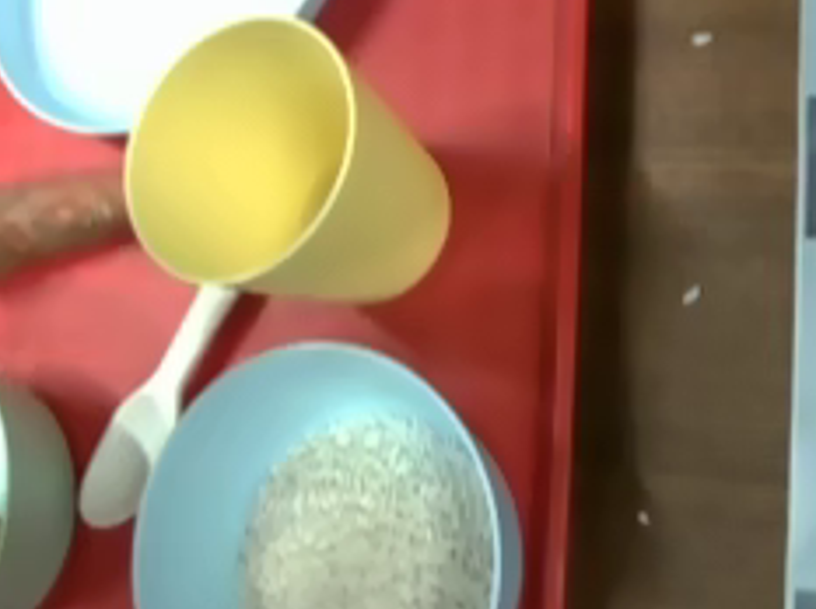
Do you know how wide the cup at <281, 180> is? 9.4 cm
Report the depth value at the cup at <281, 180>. 35.7 cm
